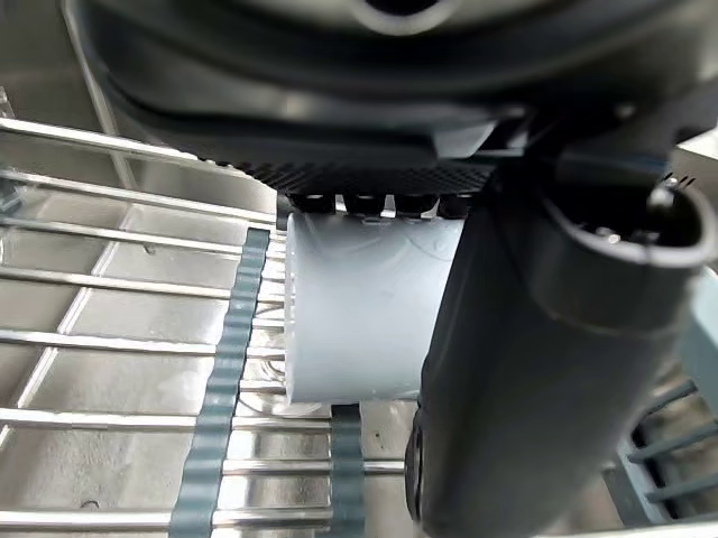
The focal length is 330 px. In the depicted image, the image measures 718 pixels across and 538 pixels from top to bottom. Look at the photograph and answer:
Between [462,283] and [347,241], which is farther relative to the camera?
[347,241]

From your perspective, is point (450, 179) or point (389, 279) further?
point (389, 279)

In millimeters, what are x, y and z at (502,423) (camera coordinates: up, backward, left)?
(-24, -59, -22)

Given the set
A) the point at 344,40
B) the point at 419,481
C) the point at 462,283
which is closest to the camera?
the point at 344,40

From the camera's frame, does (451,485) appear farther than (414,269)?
No

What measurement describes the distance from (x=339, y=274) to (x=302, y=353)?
0.026 metres

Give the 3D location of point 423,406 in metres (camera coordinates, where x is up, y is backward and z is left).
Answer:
(-0.028, -0.079, -0.012)

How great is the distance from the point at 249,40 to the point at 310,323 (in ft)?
0.222

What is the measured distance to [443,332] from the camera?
68 millimetres

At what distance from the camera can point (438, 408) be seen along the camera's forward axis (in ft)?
0.230

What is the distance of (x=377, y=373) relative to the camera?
0.104m

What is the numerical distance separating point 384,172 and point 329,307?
4.4 cm

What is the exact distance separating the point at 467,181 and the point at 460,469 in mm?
59

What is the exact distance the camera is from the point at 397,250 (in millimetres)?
106

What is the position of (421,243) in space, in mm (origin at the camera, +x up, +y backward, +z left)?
(14, -108, -15)

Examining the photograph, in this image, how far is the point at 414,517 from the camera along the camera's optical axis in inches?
3.94

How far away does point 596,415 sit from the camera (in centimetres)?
5.3

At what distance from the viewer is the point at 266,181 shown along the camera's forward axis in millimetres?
79

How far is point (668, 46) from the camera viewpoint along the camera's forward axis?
0.121ft

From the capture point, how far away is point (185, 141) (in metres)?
0.055

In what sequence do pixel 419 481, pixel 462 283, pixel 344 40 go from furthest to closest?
pixel 419 481 > pixel 462 283 > pixel 344 40

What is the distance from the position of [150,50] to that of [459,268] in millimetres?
56

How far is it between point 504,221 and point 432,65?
0.025 metres
